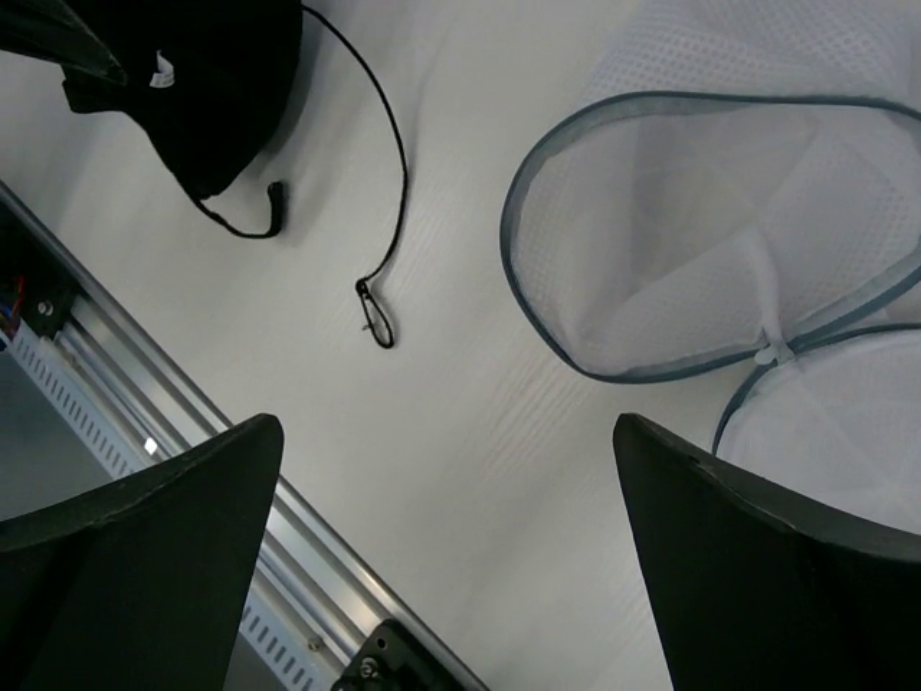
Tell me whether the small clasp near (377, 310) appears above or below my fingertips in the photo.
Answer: above
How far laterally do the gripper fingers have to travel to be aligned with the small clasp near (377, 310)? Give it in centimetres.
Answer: left 5.2 cm
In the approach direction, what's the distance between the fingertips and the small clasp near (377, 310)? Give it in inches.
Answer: 7.4 in
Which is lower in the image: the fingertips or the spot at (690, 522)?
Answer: the spot at (690, 522)
